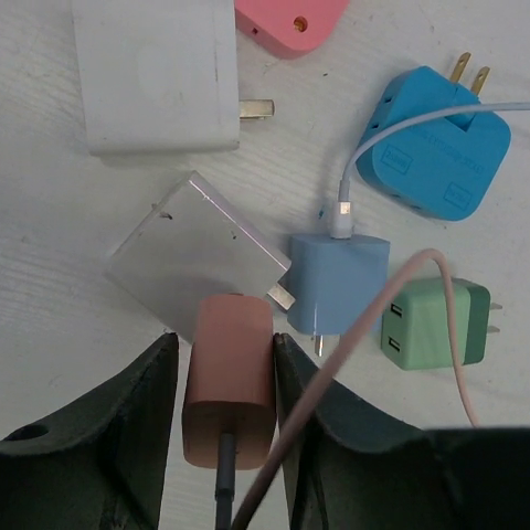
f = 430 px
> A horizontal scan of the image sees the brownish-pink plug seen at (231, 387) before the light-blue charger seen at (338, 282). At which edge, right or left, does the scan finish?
right
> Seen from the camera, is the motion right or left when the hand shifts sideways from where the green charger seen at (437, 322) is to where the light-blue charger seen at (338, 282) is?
left
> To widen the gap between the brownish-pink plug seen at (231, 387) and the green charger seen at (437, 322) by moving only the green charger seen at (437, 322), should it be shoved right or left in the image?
right
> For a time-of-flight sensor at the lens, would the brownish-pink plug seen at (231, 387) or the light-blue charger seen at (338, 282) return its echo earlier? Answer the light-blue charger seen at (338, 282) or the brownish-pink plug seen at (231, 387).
the brownish-pink plug
